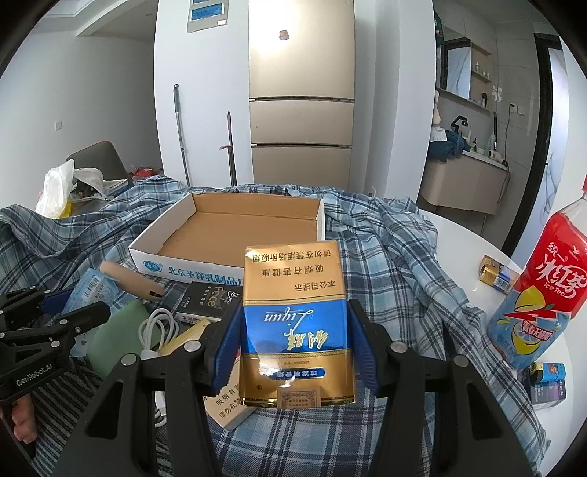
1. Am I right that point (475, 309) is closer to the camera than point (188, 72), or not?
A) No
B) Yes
B
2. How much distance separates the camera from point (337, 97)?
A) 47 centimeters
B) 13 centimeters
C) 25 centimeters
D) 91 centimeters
D
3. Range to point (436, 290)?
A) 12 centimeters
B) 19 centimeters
B
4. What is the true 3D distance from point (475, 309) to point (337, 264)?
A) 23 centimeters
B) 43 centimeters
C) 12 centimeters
A
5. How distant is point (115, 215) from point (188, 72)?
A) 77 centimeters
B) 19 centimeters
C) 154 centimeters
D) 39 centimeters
C
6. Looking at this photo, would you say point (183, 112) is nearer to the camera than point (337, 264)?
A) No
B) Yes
A
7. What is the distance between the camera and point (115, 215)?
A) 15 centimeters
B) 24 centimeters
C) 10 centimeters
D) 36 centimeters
D
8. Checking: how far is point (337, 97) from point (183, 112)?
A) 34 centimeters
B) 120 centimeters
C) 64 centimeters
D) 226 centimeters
B
